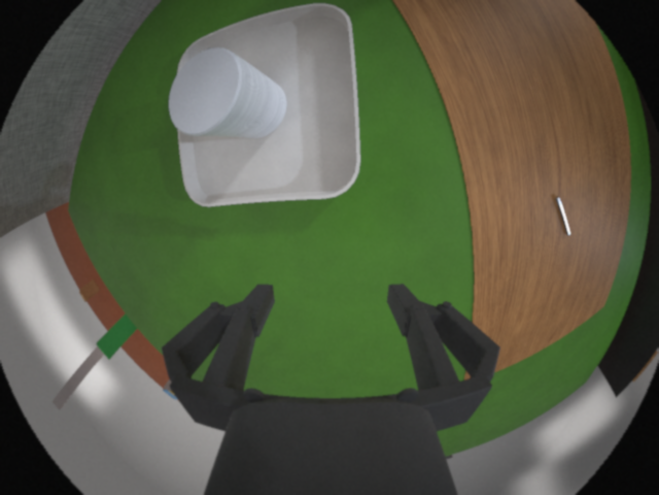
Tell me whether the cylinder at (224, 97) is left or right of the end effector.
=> Left, no doubt.
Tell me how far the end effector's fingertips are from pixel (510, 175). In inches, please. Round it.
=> That's about 7 in.
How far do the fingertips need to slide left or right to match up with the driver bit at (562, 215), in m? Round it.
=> Should be 0.24 m right.
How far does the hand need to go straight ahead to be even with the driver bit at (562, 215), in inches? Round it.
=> I'd say 1 in.
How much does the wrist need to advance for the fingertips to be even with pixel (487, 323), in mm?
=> Roughly 60 mm.
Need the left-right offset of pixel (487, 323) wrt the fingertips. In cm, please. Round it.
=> About 19 cm right.
